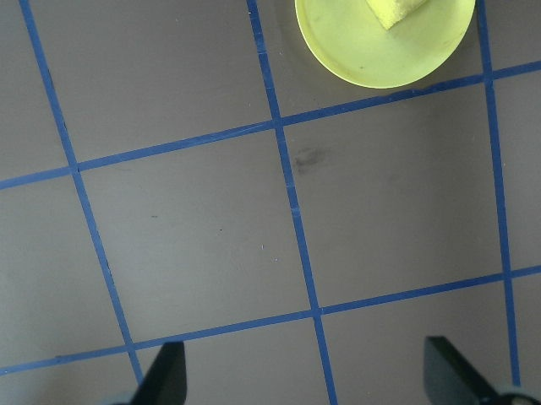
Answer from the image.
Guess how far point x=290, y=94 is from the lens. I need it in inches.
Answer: roughly 17 in
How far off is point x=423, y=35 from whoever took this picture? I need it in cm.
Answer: roughly 42 cm
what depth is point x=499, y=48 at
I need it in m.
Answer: roughly 0.42 m
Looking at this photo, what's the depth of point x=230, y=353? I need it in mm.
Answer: roughly 508 mm
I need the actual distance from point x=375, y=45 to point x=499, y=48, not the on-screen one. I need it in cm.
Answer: roughly 14 cm
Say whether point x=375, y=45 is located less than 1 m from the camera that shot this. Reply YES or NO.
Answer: YES
